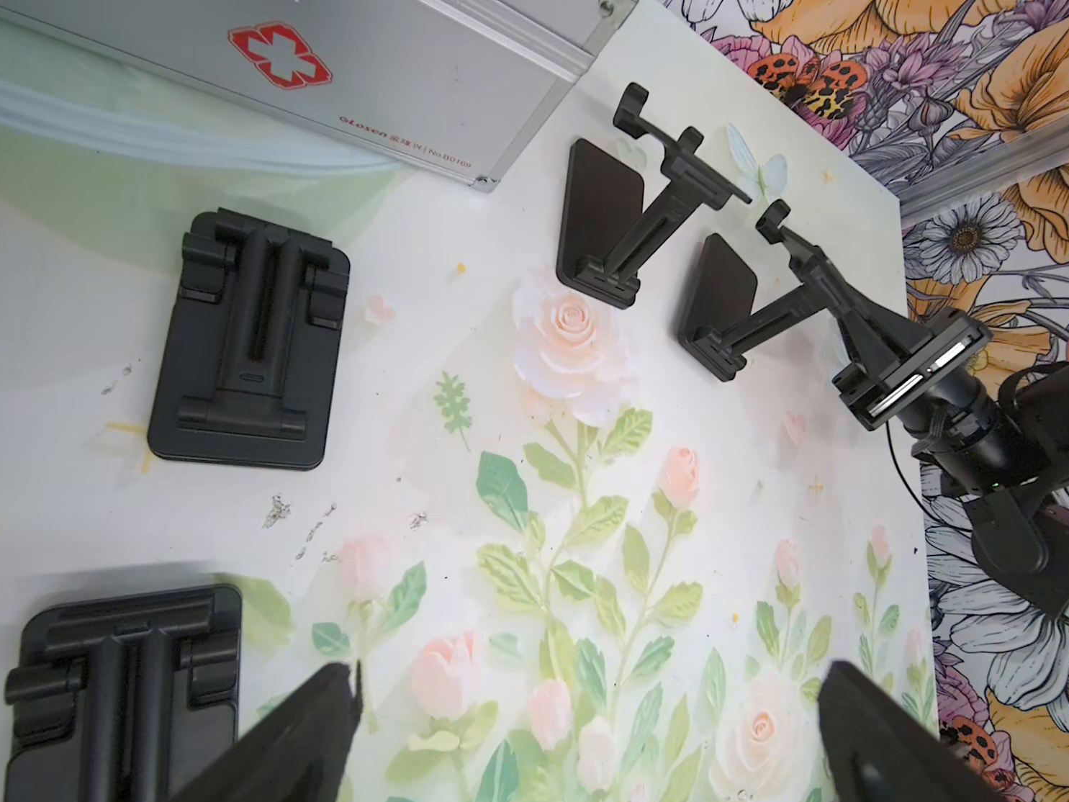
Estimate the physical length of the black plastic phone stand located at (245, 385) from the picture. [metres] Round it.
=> Approximately 0.11 m.
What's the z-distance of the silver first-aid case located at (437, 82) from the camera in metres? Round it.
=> The depth is 0.24 m.
